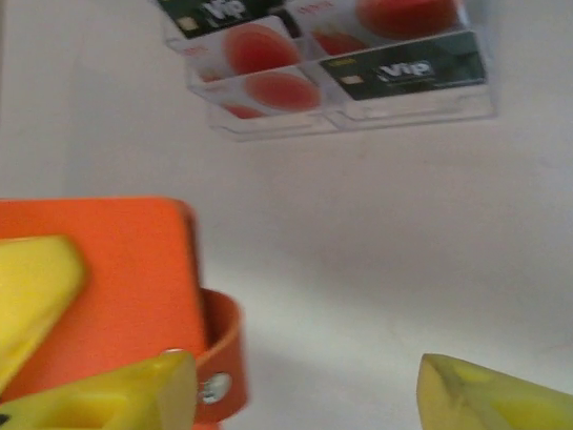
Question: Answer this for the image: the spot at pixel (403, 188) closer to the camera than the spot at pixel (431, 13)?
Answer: no

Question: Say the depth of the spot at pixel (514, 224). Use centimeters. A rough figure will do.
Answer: around 23 centimetres

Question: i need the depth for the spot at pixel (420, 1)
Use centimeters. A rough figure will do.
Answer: around 21 centimetres

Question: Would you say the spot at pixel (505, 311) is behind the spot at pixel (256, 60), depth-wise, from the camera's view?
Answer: no

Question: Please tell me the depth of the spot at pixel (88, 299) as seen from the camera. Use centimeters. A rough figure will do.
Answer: around 13 centimetres

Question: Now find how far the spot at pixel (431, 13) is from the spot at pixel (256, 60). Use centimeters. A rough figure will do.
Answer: around 11 centimetres

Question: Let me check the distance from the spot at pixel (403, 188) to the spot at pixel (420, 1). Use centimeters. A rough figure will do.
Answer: around 11 centimetres

